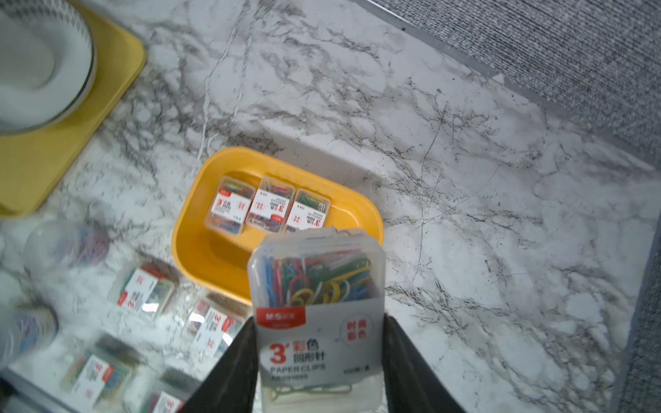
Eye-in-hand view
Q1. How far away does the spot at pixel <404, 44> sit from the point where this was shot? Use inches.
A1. It's 16.0 in away.

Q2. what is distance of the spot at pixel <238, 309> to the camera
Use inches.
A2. 13.0 in, roughly.

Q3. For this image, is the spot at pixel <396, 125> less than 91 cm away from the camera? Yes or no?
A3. yes

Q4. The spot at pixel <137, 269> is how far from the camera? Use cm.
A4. 30.5 cm.

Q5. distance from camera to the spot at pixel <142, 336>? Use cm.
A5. I'd say 31.4 cm.

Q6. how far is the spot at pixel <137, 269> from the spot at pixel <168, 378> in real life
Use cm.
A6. ~14.3 cm

